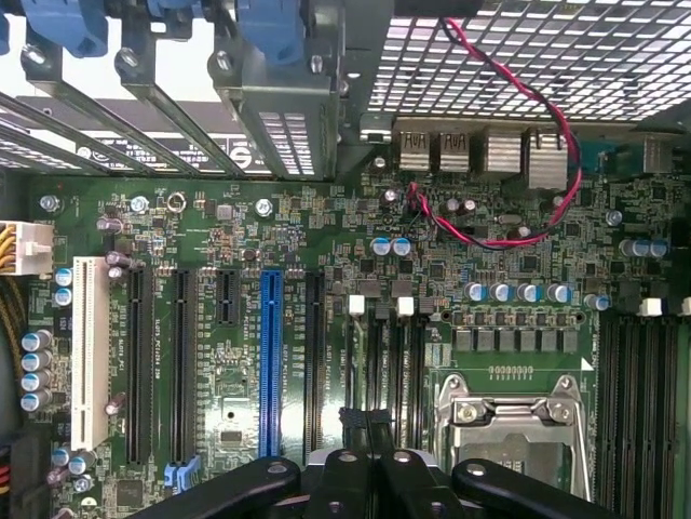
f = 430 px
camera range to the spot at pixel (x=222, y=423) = 20.5 centimeters
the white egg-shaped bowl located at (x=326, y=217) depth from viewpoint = white egg-shaped bowl not found
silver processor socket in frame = true
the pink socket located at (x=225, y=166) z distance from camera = not in frame
